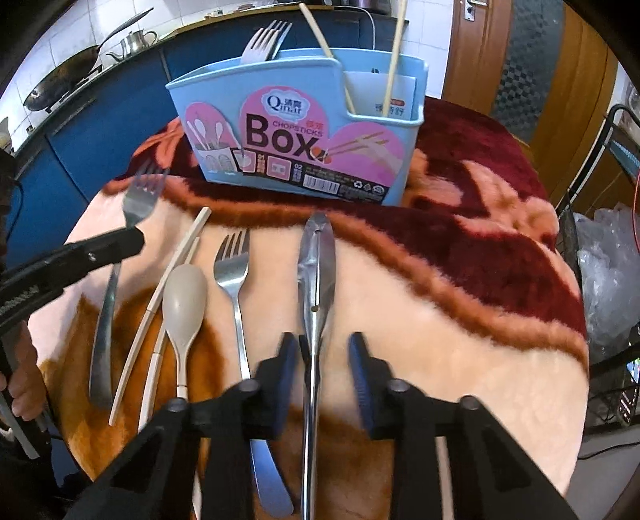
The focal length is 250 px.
lens-to-spot at pixel [426, 414] distance (millimetres) = 63
larger camera distance the spot at pixel [456, 94] or the spot at pixel [497, 251] = spot at pixel [456, 94]
est. distance the spot at pixel [426, 414] to the spot at pixel [456, 94] (millimetres) = 1414
